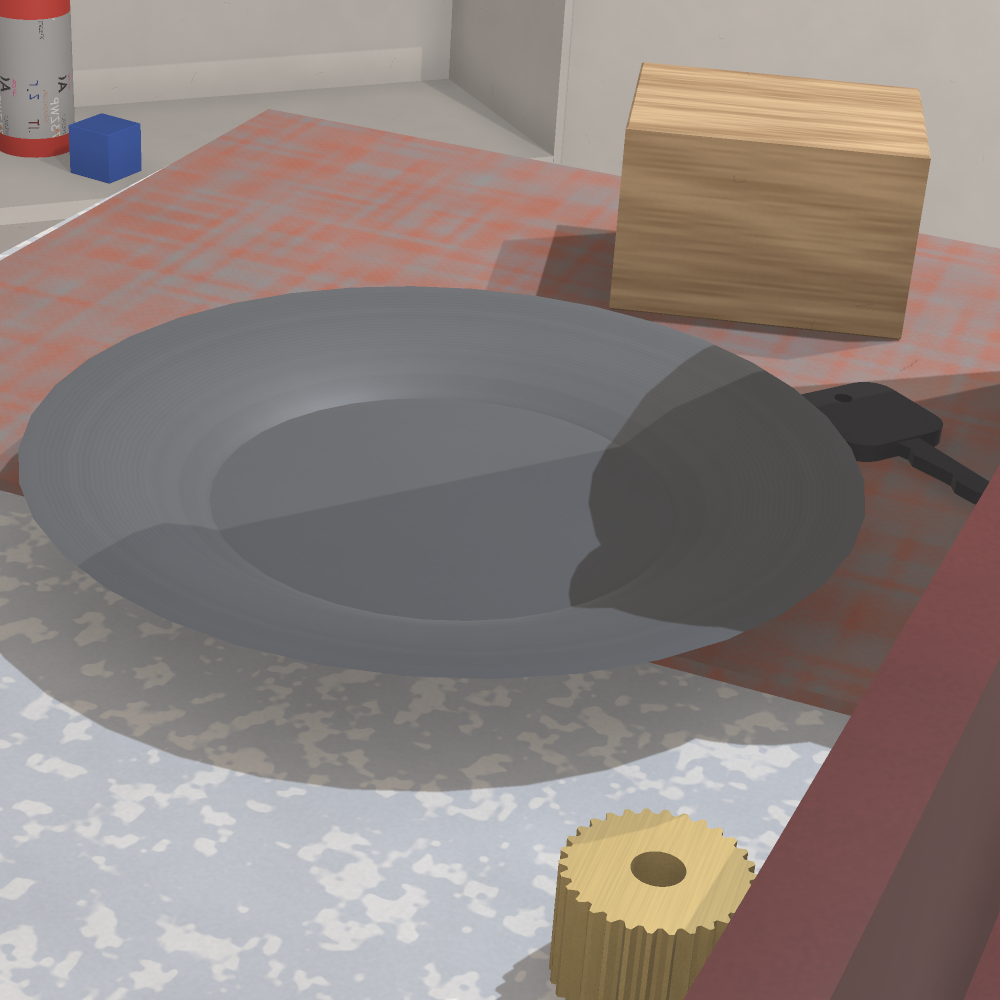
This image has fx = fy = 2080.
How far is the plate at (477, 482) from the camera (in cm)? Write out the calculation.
True size ≈ 15.0 cm
Edges: (19, 467), (864, 496)
Apparent size = √((864 - 19)² + (496 - 467)²) = 845 px
Distance from the camera = focal length × true size / apparent size = 2080 × 15.0 / 845 = 36.9 cm
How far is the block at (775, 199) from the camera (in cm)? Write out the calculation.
True size ≈ 6.6 cm
Edges: (621, 183), (921, 215)
Apparent size = √((921 - 621)² + (215 - 183)²) = 302 px
Distance from the camera = focal length × true size / apparent size = 2080 × 6.6 / 302 = 45.5 cm
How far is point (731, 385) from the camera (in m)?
0.415
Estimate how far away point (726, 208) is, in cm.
46.4
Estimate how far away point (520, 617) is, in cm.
34.9
